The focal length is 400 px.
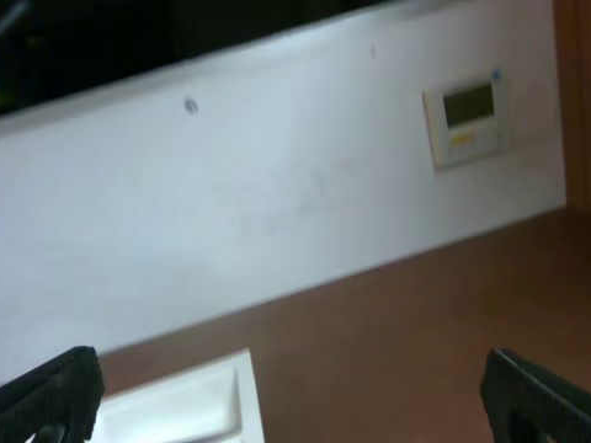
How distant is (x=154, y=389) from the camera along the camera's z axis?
1.447 ft

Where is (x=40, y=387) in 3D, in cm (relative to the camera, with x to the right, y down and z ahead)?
(-4.7, 3.1, 7.2)

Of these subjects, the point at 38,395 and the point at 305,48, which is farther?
the point at 305,48

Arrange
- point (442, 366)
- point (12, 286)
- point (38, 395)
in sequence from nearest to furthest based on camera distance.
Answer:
point (38, 395) → point (442, 366) → point (12, 286)

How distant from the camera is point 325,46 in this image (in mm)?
576

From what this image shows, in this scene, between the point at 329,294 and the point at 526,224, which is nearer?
the point at 329,294

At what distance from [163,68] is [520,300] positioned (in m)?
0.59

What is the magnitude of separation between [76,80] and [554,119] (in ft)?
2.50

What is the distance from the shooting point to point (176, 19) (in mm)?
581

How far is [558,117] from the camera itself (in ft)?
2.19

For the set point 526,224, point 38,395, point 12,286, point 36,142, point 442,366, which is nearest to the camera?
point 38,395

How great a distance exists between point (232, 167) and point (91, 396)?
528mm

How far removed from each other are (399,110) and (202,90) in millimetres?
298

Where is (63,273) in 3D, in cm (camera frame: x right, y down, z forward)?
(-35.8, 8.1, 60.5)

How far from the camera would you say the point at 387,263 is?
0.69m

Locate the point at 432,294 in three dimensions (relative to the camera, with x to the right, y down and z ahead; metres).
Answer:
(0.192, 0.103, 0.564)

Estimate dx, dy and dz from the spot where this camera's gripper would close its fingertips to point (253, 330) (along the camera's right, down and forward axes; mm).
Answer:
(-61, 128, 501)

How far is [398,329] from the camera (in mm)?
512

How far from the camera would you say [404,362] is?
17.80 inches

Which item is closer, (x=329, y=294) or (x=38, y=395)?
(x=38, y=395)

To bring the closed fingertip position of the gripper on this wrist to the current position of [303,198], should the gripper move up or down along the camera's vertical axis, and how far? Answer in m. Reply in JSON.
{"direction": "up", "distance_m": 0.071}

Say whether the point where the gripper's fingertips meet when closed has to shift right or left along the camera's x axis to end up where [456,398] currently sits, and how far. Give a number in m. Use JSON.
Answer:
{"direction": "right", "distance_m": 0.158}

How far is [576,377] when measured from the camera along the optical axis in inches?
14.82

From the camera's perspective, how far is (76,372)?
0.275 ft

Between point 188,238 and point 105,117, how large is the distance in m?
0.21

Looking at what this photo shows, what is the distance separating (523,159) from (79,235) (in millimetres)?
728

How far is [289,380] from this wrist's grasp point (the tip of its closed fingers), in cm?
40.8
